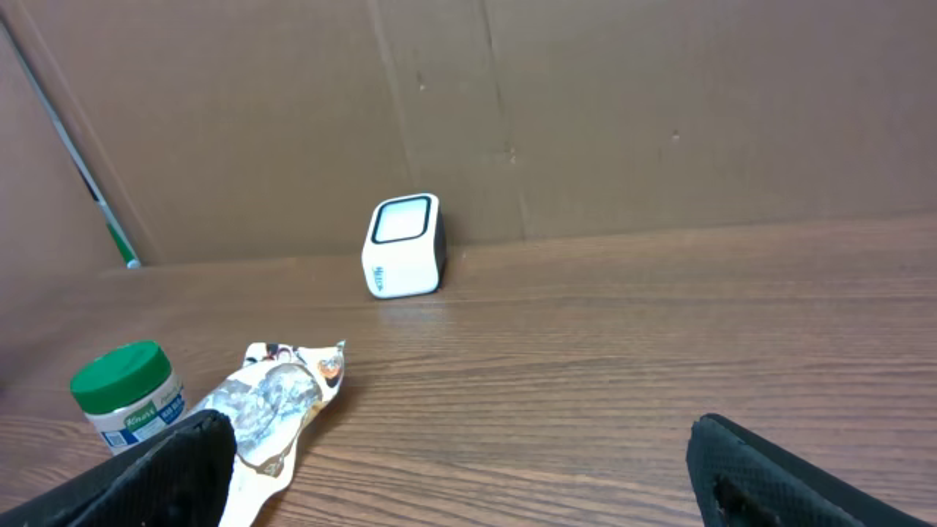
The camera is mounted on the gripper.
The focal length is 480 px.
Query: Would taping a card over the left half of the image leave the barcode near x=114, y=439 mostly uncovered?
1) yes 2) no
Result: 2
Query: Was the camera aimed too far right to have the barcode near x=114, y=439 centred?
1) yes 2) no
Result: 1
Query: On a centred gripper, which side is a bumper pad against the green-lidded jar near x=125, y=385 least needed, left or right?
1) right 2) left
Result: 1
